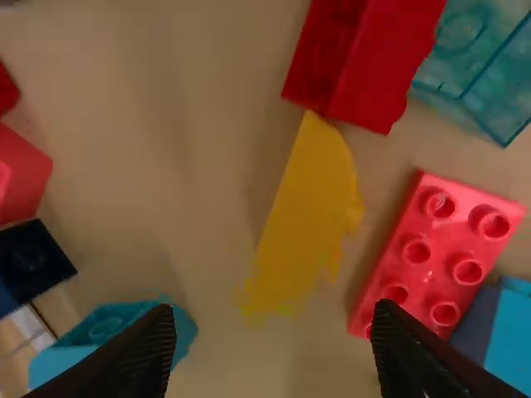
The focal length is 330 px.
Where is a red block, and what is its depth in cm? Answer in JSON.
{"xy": [454, 230], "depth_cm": 9.9}
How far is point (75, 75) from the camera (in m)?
0.127
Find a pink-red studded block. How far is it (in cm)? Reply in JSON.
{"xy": [25, 166], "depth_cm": 13.1}
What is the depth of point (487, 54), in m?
0.077
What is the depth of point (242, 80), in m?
0.113
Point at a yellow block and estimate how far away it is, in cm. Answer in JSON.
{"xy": [318, 206], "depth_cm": 9.5}
